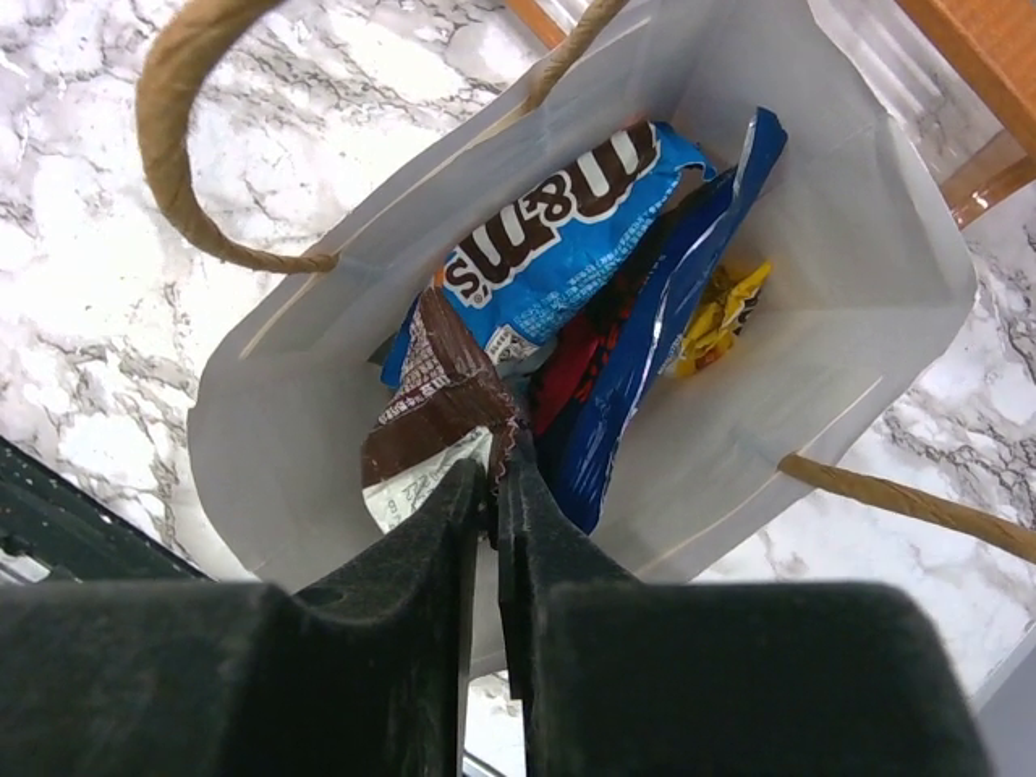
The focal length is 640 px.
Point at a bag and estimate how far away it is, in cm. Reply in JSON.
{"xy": [282, 381], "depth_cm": 16.0}
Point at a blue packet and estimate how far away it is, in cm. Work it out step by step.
Location: (523, 274)
Endpoints: (540, 185), (611, 276)
Apparent size = √((611 - 540)² + (276 - 185)²) = 115 px
True size ≈ 3.3 cm
Depth = focal length × true size / apparent size = 640 × 3.3 / 115 = 18.4 cm
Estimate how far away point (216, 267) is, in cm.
33.4
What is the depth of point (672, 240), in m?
0.168
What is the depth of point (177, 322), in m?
0.339
